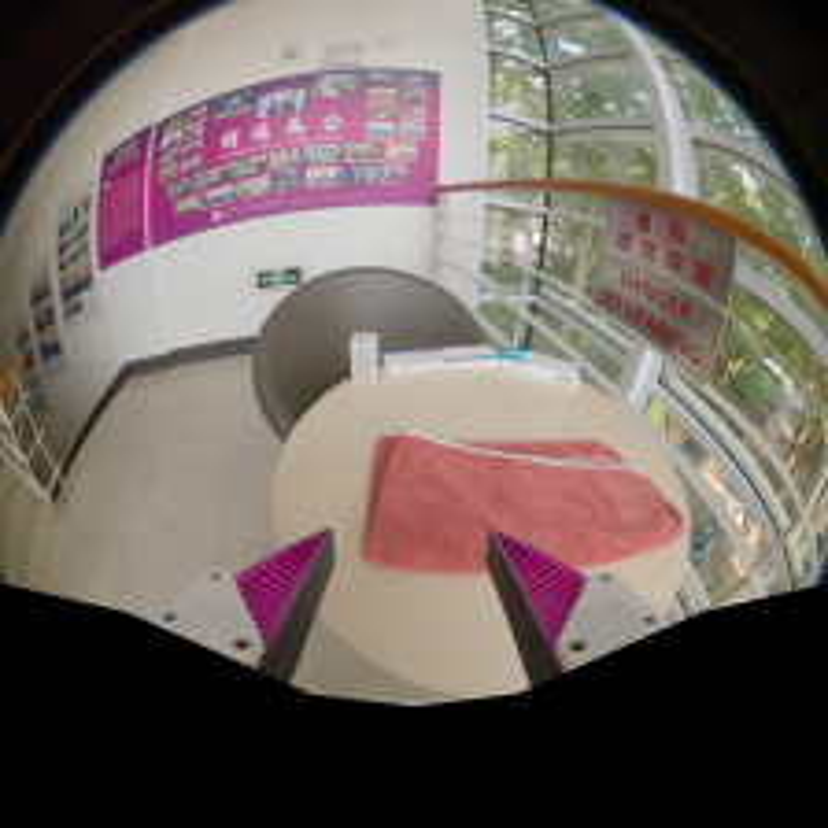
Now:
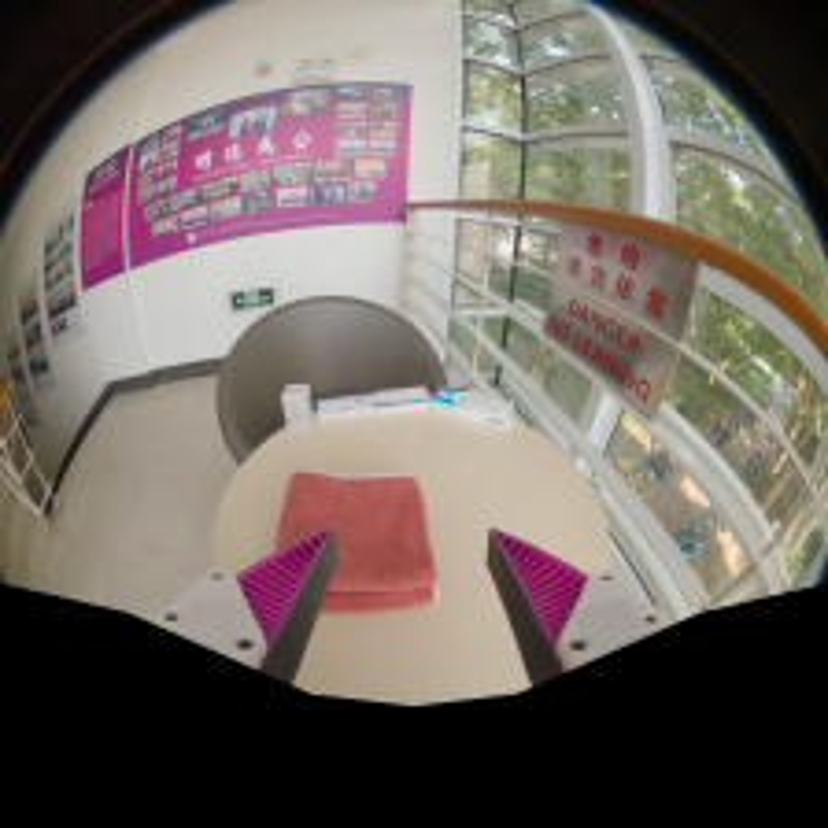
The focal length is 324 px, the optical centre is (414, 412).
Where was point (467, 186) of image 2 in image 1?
[493, 174]
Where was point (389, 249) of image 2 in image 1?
[420, 230]
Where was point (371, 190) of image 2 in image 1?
[402, 172]
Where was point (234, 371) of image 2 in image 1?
[271, 340]
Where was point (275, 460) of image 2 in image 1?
[342, 410]
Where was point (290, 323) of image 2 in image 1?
[328, 292]
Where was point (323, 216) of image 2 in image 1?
[353, 197]
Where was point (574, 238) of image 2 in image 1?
[624, 215]
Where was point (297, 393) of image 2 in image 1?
[366, 341]
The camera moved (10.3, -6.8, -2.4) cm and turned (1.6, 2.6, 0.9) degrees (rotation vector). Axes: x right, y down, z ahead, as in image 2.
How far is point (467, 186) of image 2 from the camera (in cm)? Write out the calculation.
Match in image 1: (493, 174)
Lens distortion: too large to triangulate
Depth by eye ≈ 202.3 cm
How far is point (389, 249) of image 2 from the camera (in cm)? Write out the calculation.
Match in image 1: (420, 230)
Lens distortion: too large to triangulate
Depth by eye ≈ 210.6 cm
